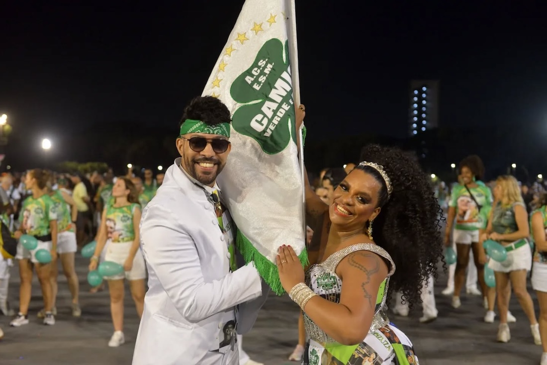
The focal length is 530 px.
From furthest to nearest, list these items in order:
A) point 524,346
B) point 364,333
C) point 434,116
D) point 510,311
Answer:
point 434,116 → point 510,311 → point 524,346 → point 364,333

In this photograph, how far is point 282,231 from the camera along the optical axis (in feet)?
8.10

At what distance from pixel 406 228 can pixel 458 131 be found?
48.1m

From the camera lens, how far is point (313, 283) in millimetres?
2459

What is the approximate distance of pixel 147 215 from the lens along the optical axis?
2.32m

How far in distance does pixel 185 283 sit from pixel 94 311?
644 centimetres

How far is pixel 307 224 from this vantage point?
2.97 meters

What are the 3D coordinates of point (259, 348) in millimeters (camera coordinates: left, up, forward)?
(162, -1970, 6285)

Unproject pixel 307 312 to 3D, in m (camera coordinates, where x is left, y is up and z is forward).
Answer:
(-0.14, -0.55, 2.23)

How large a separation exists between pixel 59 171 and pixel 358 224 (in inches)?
1347

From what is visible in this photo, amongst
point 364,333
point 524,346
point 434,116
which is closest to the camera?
point 364,333

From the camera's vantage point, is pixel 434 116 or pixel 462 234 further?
pixel 434 116

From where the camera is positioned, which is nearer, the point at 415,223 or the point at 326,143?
the point at 415,223

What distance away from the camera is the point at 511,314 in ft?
26.0

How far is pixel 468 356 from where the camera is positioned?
20.1 feet

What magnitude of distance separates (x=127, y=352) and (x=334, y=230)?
4325mm

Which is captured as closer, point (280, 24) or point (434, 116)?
point (280, 24)

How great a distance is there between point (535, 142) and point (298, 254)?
47.3 metres

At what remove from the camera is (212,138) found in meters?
2.39

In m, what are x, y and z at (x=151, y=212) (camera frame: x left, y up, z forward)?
(0.53, -0.13, 2.29)

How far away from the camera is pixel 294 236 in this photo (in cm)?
246

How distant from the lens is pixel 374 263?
238 centimetres

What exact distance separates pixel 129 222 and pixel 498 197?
4.63 metres
